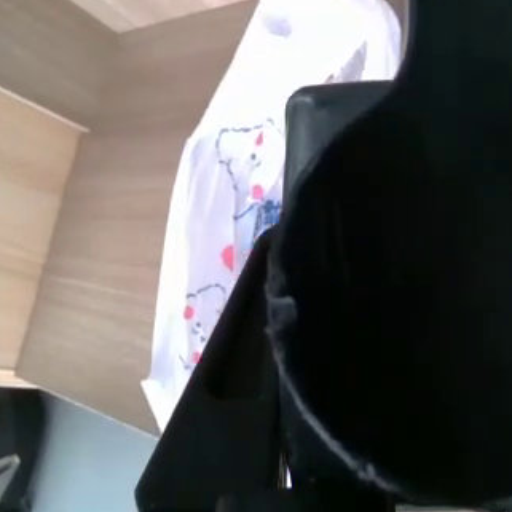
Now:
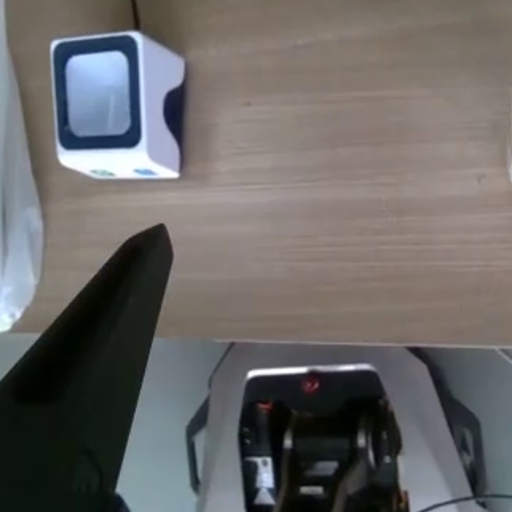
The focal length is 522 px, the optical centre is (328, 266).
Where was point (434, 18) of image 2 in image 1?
out of view
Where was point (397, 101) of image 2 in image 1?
out of view
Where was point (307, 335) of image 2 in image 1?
out of view
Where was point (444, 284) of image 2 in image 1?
out of view
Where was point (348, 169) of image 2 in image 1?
out of view
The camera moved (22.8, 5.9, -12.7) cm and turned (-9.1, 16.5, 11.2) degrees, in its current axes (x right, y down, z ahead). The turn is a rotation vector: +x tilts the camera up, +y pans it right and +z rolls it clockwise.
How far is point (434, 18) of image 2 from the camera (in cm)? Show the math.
In image 1: out of view, so can't triangulate
Depth by eye ≈ 41.2 cm
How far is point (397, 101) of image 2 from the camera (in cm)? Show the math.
In image 1: out of view, so can't triangulate
Depth by eye ≈ 41.9 cm
